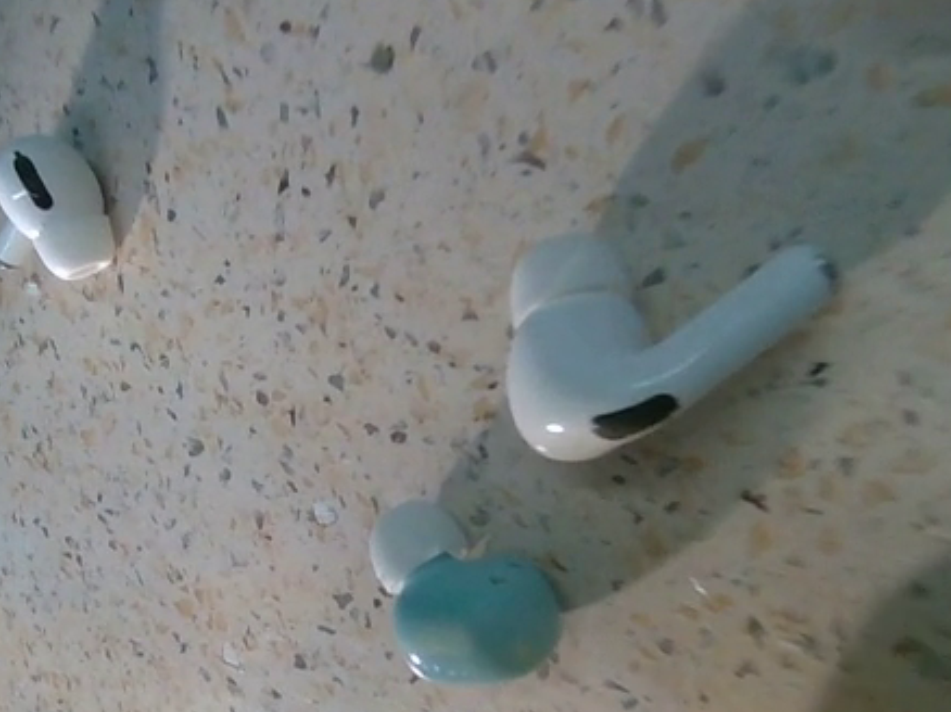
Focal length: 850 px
Q1. To get the white earbud seen at column 46, row 189 out of the picture by the shortest sideways route, do I slide it left or right?
A1. Left.

Q2. If a cursor that belongs on the white earbud seen at column 46, row 189 sat on the small teal earbud seen at column 476, row 621 instead, which way would it be off, right or left?
A2. Right.

Q3. If you read the image row by row starting at the top edge, which of the small teal earbud seen at column 476, row 621 or the white earbud seen at column 46, row 189 comes up first?
A3. The white earbud.

